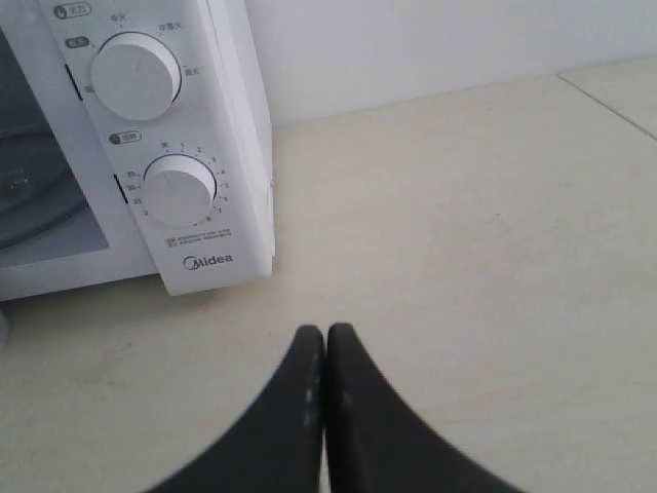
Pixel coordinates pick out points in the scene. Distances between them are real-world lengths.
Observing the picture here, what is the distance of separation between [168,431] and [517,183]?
363 millimetres

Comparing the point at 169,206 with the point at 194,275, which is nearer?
the point at 169,206

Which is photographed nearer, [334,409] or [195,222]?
[334,409]

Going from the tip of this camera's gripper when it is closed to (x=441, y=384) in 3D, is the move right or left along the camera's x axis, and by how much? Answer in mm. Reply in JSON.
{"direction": "right", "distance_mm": 71}

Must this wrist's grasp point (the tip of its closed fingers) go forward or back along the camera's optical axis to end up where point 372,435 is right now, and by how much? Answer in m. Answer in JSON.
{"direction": "back", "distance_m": 0.047}

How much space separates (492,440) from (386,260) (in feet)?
0.556

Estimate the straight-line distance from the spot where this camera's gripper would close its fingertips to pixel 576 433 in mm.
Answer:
217

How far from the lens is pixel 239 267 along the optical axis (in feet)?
1.248

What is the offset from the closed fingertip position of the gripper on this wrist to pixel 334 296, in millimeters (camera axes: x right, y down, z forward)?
(6, 23, 270)

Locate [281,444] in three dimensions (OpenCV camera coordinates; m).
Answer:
(-0.006, 0.030, 0.070)

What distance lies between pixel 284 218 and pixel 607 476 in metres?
0.328

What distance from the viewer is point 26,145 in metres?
0.422

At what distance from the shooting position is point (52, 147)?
421 millimetres

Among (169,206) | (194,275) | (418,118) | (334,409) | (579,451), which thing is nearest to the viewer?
(334,409)

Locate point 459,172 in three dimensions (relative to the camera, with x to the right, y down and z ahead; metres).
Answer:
(0.134, -0.054, 0.513)

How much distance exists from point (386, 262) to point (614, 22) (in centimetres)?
48.1

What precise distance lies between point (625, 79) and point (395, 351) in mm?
511

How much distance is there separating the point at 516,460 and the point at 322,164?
0.376m

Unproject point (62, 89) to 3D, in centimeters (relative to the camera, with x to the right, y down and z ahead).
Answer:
(-16.6, -8.5, 32.1)

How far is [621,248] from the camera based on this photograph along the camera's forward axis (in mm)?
384

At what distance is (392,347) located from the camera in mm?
339

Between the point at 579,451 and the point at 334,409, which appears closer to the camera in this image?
the point at 334,409

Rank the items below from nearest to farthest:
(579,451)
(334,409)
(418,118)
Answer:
(334,409) → (579,451) → (418,118)

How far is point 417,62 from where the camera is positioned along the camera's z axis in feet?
2.122

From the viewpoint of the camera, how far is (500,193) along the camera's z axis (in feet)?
1.537

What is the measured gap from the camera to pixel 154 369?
35.8 cm

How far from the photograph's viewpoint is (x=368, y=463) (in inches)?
2.58
